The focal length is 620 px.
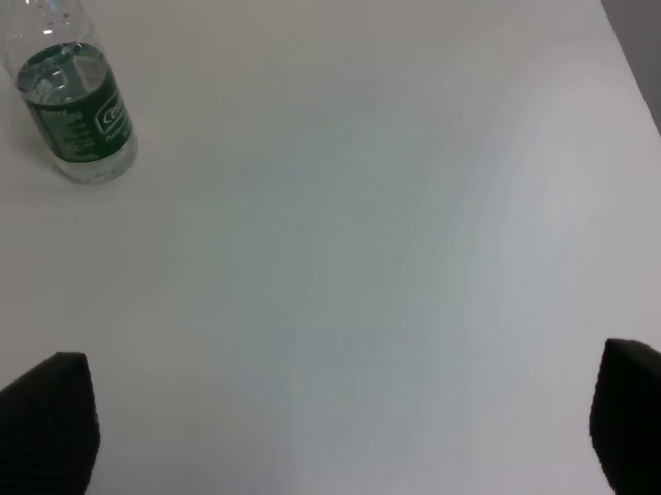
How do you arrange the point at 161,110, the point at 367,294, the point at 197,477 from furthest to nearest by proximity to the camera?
the point at 161,110 → the point at 367,294 → the point at 197,477

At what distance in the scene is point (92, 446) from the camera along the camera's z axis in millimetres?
118

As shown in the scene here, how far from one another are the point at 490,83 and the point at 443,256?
0.599 feet

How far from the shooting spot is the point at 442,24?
0.56 m

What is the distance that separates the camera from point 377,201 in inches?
17.20

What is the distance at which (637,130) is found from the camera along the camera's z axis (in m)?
0.48

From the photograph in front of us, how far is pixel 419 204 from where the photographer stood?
43.6cm

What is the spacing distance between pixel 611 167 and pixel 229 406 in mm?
320

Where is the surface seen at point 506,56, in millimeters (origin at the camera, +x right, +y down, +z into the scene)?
(152, -166, 533)

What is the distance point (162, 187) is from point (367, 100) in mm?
175

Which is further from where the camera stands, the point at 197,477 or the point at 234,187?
the point at 234,187

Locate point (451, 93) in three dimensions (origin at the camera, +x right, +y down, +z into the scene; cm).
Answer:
(10.0, -12.8, 50.4)

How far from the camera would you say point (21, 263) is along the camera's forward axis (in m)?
0.40

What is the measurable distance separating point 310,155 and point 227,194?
7.0cm

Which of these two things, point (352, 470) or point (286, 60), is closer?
point (352, 470)

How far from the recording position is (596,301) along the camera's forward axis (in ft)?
1.28

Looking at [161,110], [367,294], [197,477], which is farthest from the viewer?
[161,110]

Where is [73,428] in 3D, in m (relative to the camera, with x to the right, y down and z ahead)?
(-0.044, 0.031, 0.109)

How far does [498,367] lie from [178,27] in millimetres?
396

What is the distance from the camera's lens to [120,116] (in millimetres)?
423

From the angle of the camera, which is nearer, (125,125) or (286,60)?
(125,125)

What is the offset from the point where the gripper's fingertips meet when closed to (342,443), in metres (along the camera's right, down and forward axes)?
(0.003, 0.073, 0.217)

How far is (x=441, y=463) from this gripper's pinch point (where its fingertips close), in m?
0.23

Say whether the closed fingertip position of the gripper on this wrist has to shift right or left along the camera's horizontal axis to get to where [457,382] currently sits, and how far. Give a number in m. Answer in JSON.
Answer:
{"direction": "right", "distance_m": 0.069}

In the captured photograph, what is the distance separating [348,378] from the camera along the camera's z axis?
0.36 m

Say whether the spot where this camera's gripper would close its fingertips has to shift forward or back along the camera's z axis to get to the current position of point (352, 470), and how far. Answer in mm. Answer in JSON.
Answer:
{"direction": "forward", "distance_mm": 209}

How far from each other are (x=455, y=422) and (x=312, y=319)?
103 mm
